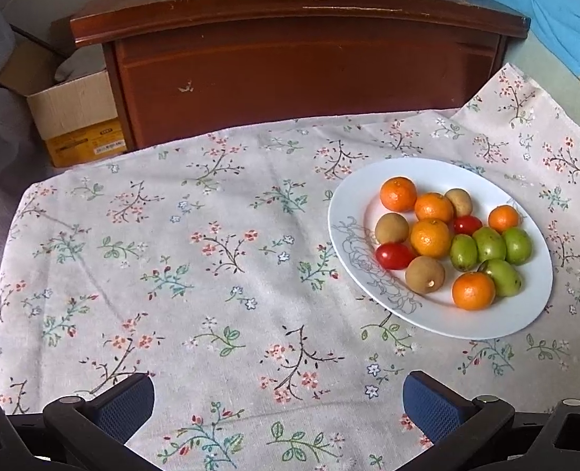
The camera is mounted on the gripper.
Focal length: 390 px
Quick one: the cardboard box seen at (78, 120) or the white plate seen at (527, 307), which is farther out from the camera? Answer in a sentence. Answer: It's the cardboard box.
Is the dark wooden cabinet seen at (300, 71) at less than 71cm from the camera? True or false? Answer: true
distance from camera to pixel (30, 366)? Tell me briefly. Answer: Maybe 22.8cm.
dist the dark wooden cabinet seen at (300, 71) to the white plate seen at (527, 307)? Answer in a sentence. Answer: It's about 30.7cm.
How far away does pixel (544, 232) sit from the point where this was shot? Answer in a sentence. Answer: The camera is 34.5cm from pixel (544, 232).
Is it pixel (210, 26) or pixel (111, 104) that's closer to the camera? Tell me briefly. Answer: Pixel (210, 26).
